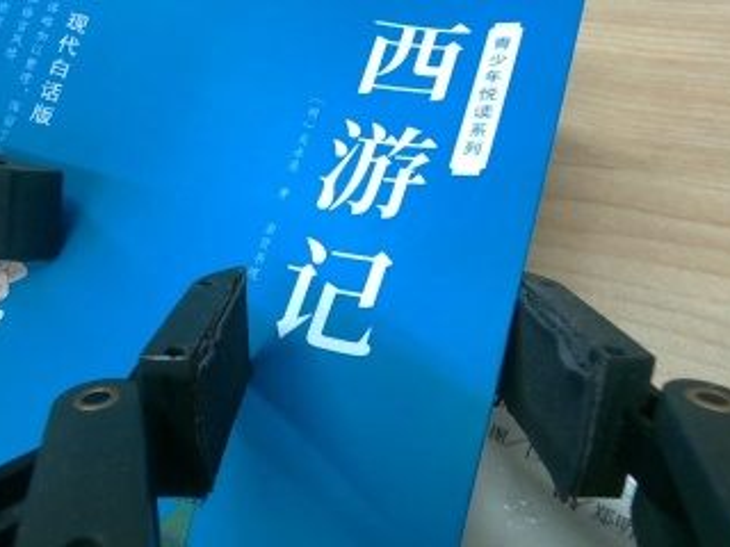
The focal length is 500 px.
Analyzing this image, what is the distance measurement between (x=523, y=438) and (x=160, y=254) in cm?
9.1

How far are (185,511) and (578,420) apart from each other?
0.068 m

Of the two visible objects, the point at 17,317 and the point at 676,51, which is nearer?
the point at 17,317

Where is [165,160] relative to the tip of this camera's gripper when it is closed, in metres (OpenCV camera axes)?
(-0.048, -0.033, 0.001)

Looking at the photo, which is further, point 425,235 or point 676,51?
point 676,51

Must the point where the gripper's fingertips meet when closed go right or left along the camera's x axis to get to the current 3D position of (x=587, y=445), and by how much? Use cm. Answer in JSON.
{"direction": "right", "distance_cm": 2.9}

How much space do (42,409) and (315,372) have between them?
0.060m

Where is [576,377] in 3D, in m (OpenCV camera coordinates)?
(0.029, 0.014, 0.071)

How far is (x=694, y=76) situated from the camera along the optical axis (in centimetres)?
16.0

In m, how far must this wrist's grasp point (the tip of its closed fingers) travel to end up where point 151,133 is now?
0.067

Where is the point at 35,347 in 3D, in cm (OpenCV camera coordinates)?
(-7.3, 1.6, 10.4)

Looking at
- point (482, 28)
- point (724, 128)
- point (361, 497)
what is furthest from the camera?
point (724, 128)

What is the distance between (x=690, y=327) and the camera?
0.126 metres

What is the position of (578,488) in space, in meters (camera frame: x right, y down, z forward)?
(0.030, 0.030, 0.071)

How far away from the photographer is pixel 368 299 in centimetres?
9.0

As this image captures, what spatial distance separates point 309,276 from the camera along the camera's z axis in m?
0.095

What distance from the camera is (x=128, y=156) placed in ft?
0.385

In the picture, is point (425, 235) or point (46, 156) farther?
point (46, 156)

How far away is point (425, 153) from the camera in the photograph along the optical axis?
98 mm

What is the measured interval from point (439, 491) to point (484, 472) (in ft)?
0.125

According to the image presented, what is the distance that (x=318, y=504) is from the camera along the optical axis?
0.270ft

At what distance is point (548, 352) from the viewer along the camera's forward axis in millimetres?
78

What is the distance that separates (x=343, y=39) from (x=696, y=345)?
0.365ft

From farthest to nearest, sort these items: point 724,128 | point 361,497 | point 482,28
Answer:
point 724,128 → point 482,28 → point 361,497

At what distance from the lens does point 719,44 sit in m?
0.163

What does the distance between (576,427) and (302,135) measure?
0.077 m

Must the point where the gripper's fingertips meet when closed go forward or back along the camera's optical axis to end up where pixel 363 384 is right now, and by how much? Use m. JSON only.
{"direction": "back", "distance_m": 0.026}
